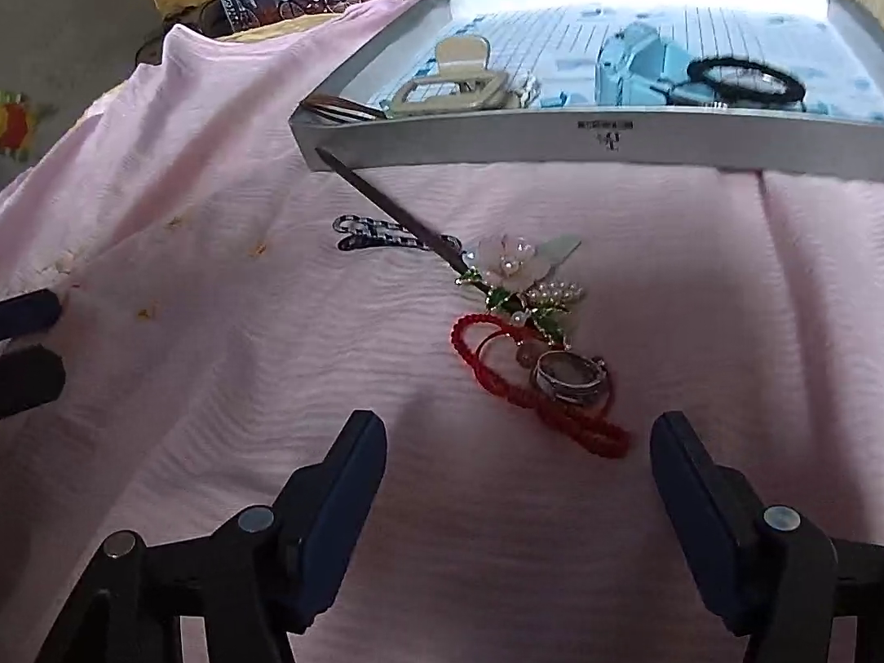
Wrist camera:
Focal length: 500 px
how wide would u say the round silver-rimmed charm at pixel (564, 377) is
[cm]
2.2 cm
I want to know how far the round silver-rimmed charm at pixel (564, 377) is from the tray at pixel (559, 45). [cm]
25.6 cm
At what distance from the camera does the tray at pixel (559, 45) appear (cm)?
31.3 cm
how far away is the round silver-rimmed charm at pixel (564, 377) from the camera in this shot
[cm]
14.7 cm
